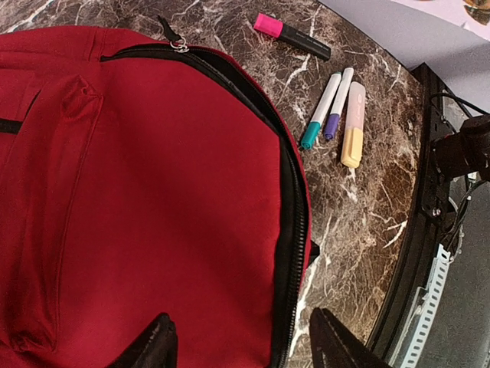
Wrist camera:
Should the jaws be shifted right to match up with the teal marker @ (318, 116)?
yes

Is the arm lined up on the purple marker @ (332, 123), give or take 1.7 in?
no

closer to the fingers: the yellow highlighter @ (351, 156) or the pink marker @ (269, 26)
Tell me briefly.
The yellow highlighter is the closer one.

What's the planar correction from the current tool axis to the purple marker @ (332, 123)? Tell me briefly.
Go 4.0 in to the right and 1.5 in up.

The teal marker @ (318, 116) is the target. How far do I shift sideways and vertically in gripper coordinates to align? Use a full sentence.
Move the gripper 3.3 in to the right and 1.7 in up.

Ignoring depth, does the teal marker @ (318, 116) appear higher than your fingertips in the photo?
Yes.

